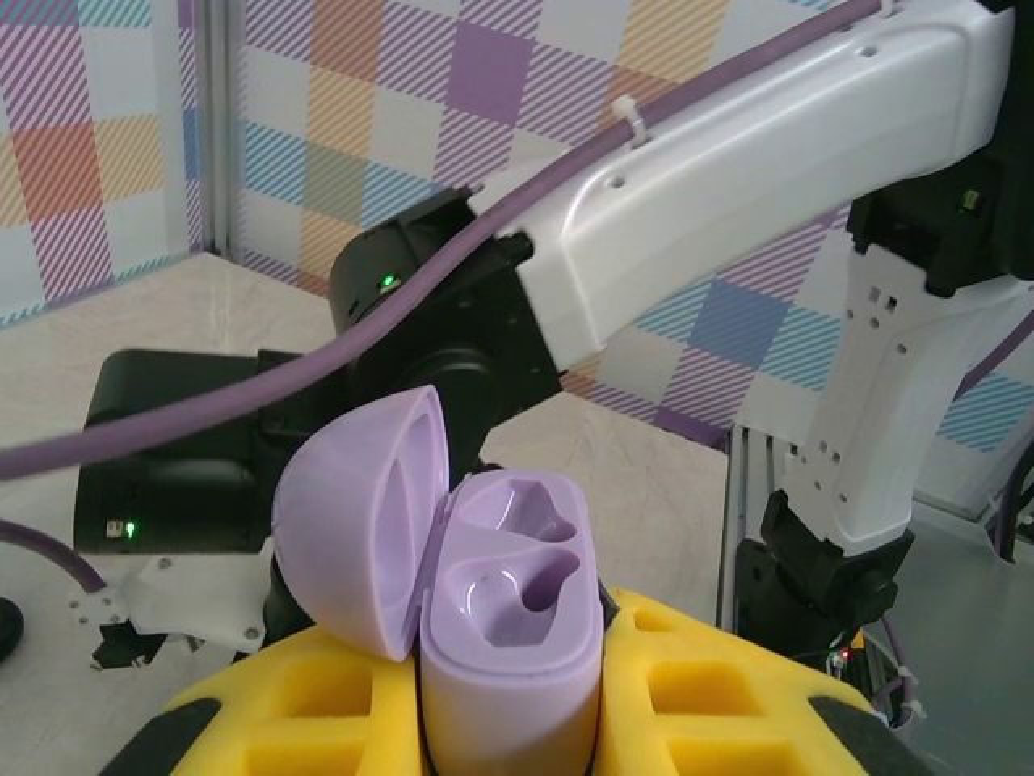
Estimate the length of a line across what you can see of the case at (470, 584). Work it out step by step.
Real size ≈ 4.5 cm
Edge pixels: (334, 420), (594, 734)
Size in pixels = √((594 − 334)² + (734 − 420)²) = 408 px
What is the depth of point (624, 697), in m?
0.061
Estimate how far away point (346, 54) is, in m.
0.731
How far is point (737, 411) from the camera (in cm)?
77.0
